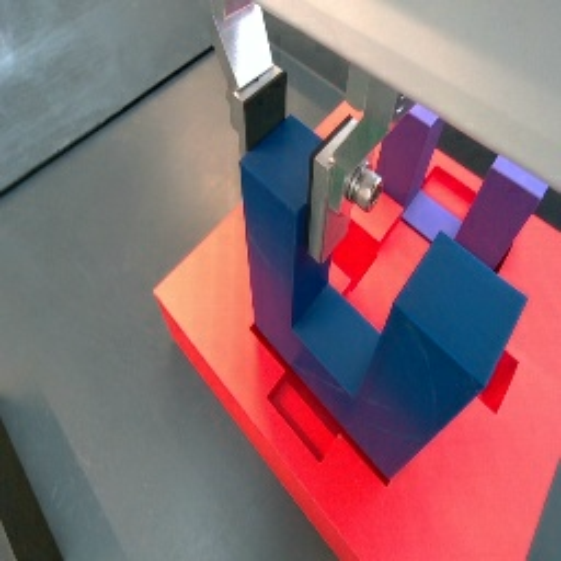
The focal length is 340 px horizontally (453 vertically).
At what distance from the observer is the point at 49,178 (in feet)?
1.142

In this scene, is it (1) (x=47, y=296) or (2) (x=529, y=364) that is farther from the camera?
(1) (x=47, y=296)

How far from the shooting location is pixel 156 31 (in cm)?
40.5

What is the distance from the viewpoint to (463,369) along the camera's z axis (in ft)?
0.324

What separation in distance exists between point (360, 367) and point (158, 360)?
163mm

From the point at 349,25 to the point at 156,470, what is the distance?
0.232 metres

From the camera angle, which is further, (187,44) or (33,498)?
(187,44)

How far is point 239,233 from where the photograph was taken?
0.823 feet

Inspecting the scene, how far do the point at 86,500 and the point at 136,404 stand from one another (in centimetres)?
5.4

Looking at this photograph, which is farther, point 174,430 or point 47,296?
point 47,296

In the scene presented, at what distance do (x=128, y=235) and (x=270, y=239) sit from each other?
0.216 meters

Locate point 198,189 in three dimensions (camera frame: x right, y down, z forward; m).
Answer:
(-0.076, -0.068, 0.341)

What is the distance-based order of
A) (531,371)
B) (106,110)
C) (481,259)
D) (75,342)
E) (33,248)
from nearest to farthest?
(531,371) → (481,259) → (75,342) → (33,248) → (106,110)

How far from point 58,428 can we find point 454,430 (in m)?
0.263

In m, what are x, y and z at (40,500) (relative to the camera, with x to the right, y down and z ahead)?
(-0.155, 0.110, 0.224)

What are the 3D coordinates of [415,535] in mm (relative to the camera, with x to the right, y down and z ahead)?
(70, 96, 169)

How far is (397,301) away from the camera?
4.30 inches

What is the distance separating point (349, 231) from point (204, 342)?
12.8 centimetres

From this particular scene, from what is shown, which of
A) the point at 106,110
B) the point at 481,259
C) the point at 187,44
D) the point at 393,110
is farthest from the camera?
the point at 187,44

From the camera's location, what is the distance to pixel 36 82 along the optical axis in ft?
1.141

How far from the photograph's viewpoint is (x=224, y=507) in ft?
0.732

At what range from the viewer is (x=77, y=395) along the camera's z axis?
0.254 m

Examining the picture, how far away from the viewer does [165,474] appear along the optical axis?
0.231 meters
